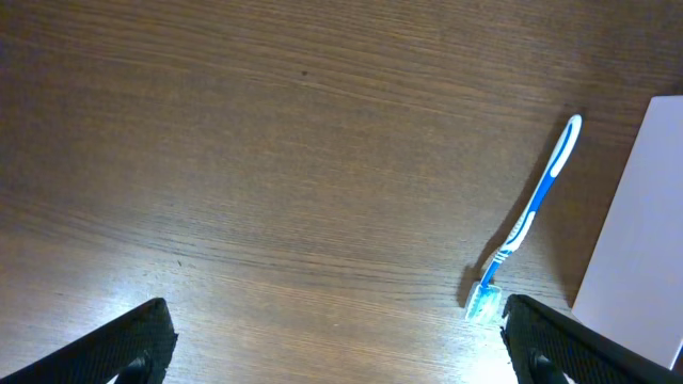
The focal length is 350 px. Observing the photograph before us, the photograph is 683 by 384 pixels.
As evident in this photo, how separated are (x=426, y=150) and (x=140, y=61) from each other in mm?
243

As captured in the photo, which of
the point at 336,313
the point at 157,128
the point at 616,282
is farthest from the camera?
the point at 336,313

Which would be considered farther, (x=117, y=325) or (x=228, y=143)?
(x=228, y=143)

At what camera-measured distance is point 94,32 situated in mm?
275

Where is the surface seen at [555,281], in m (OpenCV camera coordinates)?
(0.187, 0.078, 0.302)

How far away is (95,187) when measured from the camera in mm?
306

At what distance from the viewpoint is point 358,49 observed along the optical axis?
267mm

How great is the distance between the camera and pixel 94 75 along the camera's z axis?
0.283 meters

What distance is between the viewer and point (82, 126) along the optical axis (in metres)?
0.294

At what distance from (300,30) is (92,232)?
0.856ft

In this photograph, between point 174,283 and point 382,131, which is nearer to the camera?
point 382,131

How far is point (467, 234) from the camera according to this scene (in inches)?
11.69

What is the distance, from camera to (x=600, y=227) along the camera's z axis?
0.947 feet

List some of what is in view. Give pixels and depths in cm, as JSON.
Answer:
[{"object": "blue toothbrush", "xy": [529, 218], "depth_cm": 28.3}]

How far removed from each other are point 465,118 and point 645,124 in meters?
0.136

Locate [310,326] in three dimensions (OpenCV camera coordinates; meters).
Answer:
(-0.031, 0.127, 0.328)

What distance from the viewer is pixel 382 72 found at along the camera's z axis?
0.885ft

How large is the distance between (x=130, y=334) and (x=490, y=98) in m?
0.274
